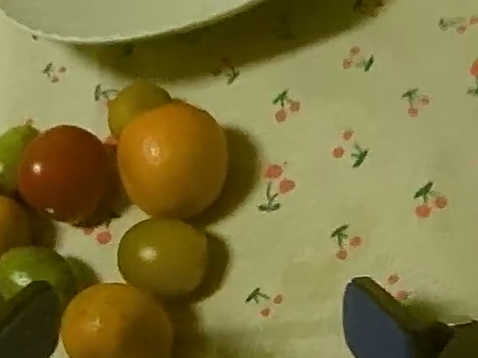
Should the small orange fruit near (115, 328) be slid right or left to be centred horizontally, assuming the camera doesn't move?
right

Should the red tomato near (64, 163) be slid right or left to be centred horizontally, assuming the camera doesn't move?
right

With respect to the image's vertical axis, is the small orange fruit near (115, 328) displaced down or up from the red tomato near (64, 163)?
down

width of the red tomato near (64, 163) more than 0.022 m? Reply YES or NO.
YES

